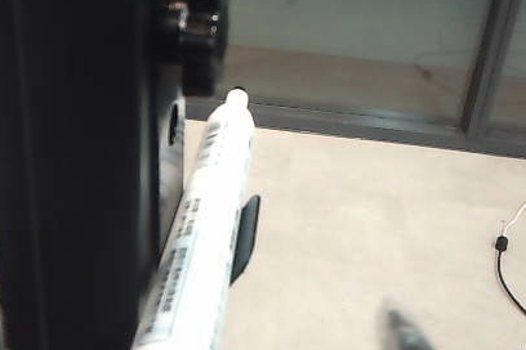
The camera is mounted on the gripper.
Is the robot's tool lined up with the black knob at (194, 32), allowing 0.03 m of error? no
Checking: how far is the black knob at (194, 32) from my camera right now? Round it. 0.10 m
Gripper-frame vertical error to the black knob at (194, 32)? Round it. up by 0.04 m
